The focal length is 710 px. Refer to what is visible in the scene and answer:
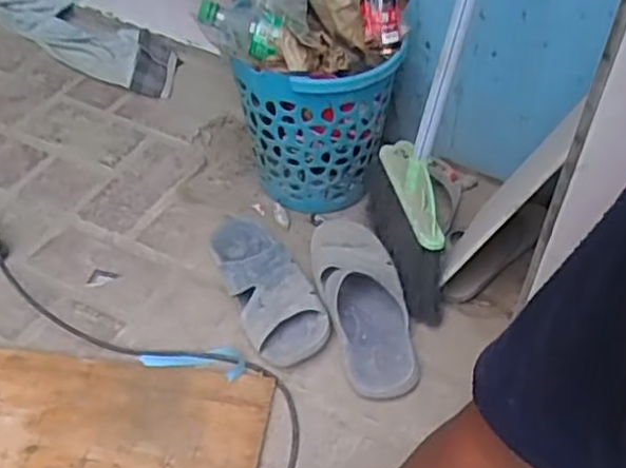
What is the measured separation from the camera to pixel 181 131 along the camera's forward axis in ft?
3.878

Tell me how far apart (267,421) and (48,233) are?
44.7cm

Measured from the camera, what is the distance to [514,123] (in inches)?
42.43

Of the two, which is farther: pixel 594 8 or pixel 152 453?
pixel 594 8

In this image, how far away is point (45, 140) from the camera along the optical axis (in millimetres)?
1193

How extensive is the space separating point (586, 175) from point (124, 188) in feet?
2.622

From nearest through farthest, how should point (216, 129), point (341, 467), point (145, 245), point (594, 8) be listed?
point (341, 467) → point (594, 8) → point (145, 245) → point (216, 129)

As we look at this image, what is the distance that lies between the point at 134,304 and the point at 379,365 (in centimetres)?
34.3

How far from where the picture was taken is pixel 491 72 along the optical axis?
3.418ft

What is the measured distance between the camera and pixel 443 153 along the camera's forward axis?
115.4cm

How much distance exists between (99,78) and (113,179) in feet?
0.789

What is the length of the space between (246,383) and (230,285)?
129 millimetres

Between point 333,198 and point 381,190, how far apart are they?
0.077 metres

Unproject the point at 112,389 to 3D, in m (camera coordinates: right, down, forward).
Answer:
(-0.237, 0.186, 0.843)

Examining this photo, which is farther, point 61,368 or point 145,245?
point 145,245

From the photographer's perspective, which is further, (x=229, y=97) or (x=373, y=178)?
(x=229, y=97)

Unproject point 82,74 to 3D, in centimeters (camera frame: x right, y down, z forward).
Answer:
(-39.2, -26.9, 128.8)

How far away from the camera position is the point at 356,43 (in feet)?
3.203

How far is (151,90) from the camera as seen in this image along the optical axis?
1252 mm

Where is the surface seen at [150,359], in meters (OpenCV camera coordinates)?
(-0.196, 0.154, 0.861)

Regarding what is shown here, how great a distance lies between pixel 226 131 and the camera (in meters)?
1.192

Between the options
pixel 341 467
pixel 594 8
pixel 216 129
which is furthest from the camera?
pixel 216 129

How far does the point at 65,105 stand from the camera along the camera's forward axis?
4.081ft
